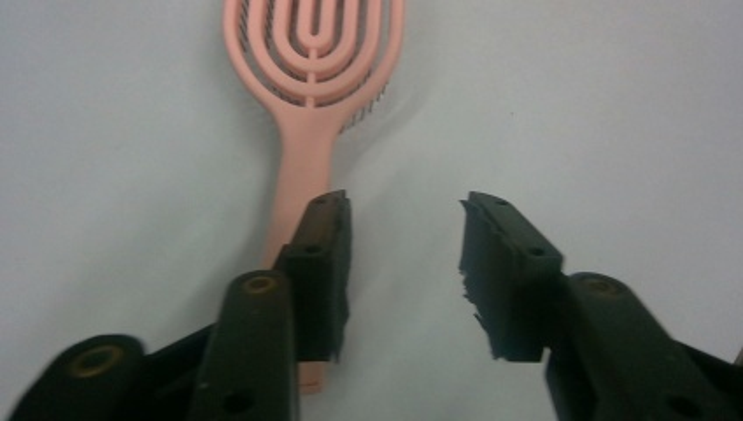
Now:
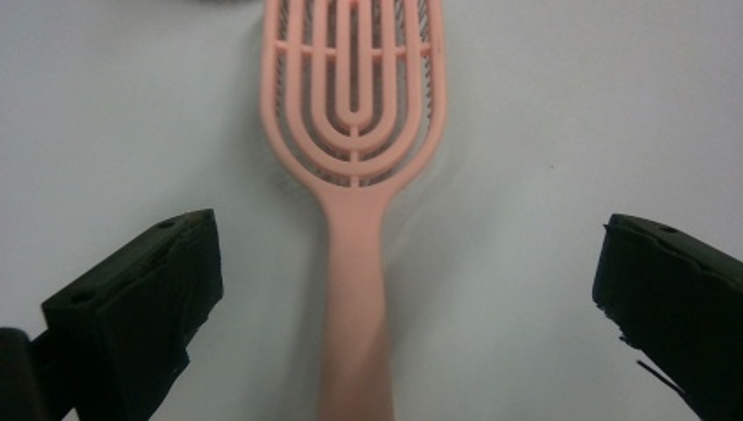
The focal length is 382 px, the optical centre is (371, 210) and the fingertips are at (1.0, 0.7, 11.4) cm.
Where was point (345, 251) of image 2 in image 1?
[293, 163]
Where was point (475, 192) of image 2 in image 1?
[434, 131]
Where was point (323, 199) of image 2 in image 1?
[278, 115]
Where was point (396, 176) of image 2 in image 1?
[350, 99]
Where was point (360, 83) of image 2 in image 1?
[322, 6]
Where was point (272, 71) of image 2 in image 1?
out of view
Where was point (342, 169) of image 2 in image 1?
[298, 89]
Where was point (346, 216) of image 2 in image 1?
[298, 132]
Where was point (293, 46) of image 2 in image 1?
out of view
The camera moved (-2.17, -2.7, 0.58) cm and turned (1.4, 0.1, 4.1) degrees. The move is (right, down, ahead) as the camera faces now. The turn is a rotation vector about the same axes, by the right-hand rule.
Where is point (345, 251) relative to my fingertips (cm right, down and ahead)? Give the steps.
Match in image 1: (293, 163)
Lens distortion: small
Without the rotation = (293, 163) rotated by (-1.4, -0.1, -4.1) degrees = (290, 178)
Shift in y = 178 − 251 = -73 px
Pixels from centre = 178 − 210 = -32 px
Depth = (focal length × move down − pixels from centre × move ahead) / shift = (382 × (-2.7) − (-32) × 0.58) / (-73) = (-1031.4 − (-18.56)) / (-73) = -1012.84 / (-73) = 13.9 cm
Right of the camera = (x − centre x) × depth / focal length = (345 − 371) × 13.9 / 382 = -0.9 cm
Down from the camera = (y − centre y) × depth / focal length = (251 − 210) × 13.9 / 382 = 1.5 cm
Offset = (right, down, depth) − fingertips = (-0.9, 1.5, 13.9) − (1.0, 0.7, 11.4) = (-1.9, 0.8, 2.5) cm
Between the fingers? no
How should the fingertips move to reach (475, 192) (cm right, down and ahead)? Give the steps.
Match in image 1: (434, 131)
Lens distortion: small
Without the rotation = (434, 131) rotated by (-1.4, -0.1, -4.1) degrees = (428, 136)
Shift in y = 136 − 192 = -56 px
Pixels from centre = 136 − 210 = -74 px
Depth = (focal length × move down − pixels from centre × move ahead) / shift = (382 × (-2.7) − (-74) × 0.58) / (-56) = (-1031.4 − (-42.92)) / (-56) = -988.48 / (-56) = 17.7 cm
Right of the camera = (x − centre x) × depth / focal length = (475 − 371) × 17.7 / 382 = 4.8 cm
Down from the camera = (y − centre y) × depth / focal length = (192 − 210) × 17.7 / 382 = -0.8 cm
Offset = (right, down, depth) − fingertips = (4.8, -0.8, 17.7) − (1.0, 0.7, 11.4) = (3.8, -1.5, 6.3) cm
Between the fingers? no
